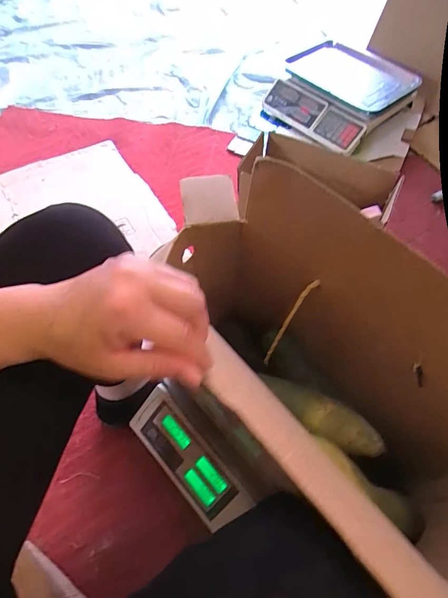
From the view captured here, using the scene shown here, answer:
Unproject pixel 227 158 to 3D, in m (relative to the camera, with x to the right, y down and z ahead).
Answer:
(0.011, -0.401, 1.103)

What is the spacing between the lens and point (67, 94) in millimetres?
1217

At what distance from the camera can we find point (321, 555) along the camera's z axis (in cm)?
24.6

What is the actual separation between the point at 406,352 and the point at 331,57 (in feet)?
3.73

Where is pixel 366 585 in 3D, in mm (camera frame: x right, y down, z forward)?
(86, 172, 232)

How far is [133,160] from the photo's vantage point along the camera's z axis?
1055mm

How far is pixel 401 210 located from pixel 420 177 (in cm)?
16.0

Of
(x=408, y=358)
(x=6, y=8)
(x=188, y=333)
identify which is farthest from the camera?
(x=6, y=8)

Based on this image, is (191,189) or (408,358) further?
(191,189)

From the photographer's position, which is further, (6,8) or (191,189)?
(6,8)

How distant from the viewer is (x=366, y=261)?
374 mm

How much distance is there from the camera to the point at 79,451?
65.1cm

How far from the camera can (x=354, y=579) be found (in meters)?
0.23

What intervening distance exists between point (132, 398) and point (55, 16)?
165.9 cm

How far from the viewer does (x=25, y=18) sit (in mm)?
1504

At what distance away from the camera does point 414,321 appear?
0.36 m

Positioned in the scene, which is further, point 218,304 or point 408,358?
point 218,304

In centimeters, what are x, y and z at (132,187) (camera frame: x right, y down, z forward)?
(-23.9, -29.1, 100.5)

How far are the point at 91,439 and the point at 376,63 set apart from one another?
1.27m

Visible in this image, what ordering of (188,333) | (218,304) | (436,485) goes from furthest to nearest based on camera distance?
(218,304)
(436,485)
(188,333)

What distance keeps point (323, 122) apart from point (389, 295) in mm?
891

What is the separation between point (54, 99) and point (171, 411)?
1105 mm

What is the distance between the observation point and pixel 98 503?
0.61 metres
